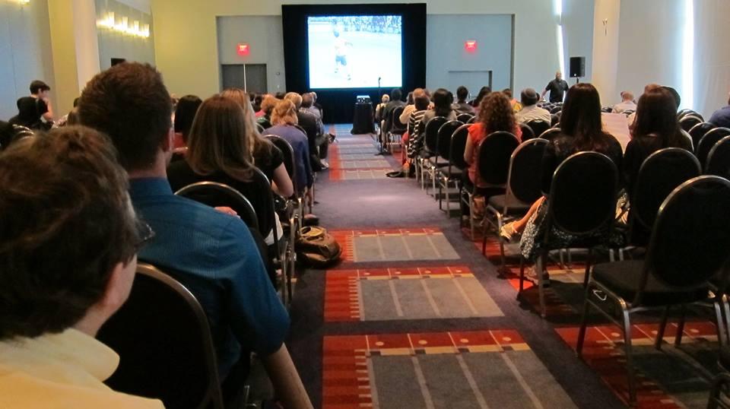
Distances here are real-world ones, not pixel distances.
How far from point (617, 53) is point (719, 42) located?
188 cm

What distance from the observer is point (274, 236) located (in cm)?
332

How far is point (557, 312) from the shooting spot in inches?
149

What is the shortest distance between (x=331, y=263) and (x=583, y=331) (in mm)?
2117

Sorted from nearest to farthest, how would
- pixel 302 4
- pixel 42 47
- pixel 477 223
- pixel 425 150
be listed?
1. pixel 477 223
2. pixel 425 150
3. pixel 42 47
4. pixel 302 4

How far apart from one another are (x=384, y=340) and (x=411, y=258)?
162 centimetres

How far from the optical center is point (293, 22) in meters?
18.0

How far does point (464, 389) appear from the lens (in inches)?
114

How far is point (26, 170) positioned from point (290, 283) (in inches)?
132

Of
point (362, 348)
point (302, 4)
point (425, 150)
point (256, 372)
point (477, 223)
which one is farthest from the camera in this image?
point (302, 4)

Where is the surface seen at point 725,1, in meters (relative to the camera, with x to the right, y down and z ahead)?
(5.37, -3.01, 9.68)

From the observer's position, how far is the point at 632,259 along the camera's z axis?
3.43 metres

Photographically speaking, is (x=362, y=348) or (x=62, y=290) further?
(x=362, y=348)

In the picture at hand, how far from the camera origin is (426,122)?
7891mm

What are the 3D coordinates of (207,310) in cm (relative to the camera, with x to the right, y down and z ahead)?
(-37, 25, 152)

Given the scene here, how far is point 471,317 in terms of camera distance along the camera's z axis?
3.77 m

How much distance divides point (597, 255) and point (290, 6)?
49.2 ft

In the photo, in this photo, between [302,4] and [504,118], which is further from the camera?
[302,4]

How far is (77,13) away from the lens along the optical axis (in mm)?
10992

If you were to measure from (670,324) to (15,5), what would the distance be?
9.43 m

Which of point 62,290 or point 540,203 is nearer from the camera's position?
point 62,290

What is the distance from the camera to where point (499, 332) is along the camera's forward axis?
3531 mm

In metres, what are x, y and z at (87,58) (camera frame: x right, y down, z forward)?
(-4.85, -2.55, 11.39)
